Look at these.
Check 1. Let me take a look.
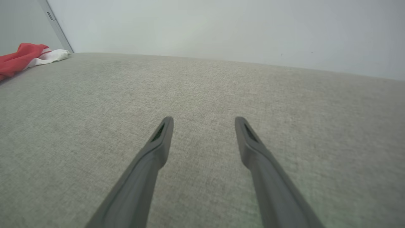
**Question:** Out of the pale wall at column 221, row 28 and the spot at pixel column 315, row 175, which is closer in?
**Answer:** The spot at pixel column 315, row 175 is closest.

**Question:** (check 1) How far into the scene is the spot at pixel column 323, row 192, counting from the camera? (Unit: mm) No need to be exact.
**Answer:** About 85 mm from the camera.

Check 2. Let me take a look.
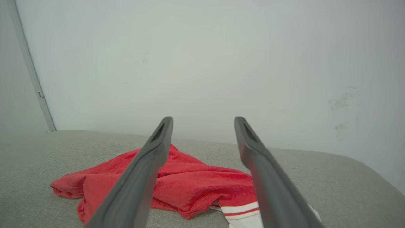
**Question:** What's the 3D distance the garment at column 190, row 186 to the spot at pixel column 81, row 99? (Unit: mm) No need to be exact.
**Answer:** About 794 mm, straight-line.

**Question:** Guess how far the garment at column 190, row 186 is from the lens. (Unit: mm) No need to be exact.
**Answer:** I'd estimate 242 mm.

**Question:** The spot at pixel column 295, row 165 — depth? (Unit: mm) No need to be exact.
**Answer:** 370 mm from the camera.

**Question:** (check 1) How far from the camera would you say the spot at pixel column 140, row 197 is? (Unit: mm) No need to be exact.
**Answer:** I'd estimate 61 mm.

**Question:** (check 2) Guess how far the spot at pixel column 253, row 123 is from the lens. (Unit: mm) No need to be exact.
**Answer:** Depth: 611 mm.

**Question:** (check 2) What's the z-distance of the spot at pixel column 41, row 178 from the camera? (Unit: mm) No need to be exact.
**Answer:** I'd estimate 320 mm.

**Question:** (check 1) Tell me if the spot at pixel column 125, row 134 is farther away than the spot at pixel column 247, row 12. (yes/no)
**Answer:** no

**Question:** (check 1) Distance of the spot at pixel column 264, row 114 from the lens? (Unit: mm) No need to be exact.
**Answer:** Roughly 142 mm from the viewpoint.

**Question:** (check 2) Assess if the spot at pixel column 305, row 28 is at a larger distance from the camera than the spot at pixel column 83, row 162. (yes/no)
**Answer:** yes

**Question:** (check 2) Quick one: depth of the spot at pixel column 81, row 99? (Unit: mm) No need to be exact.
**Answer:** That's 752 mm.

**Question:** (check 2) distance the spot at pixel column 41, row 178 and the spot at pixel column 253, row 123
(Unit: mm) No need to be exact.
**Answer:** Around 640 mm, point to point.

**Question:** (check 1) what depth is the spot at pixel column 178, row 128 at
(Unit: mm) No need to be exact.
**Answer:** The spot at pixel column 178, row 128 sits about 135 mm away.

